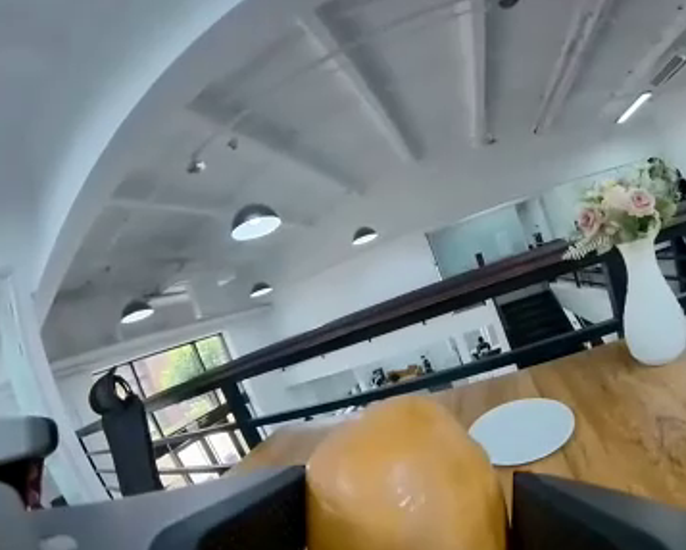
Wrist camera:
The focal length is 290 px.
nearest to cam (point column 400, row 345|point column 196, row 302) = point column 196, row 302
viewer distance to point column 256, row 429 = 1.02 m
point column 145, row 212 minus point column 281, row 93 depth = 0.86 m
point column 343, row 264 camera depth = 7.90 m
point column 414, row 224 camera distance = 7.06 m
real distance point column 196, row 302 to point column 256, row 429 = 5.17 m
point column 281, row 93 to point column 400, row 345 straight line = 5.61 m
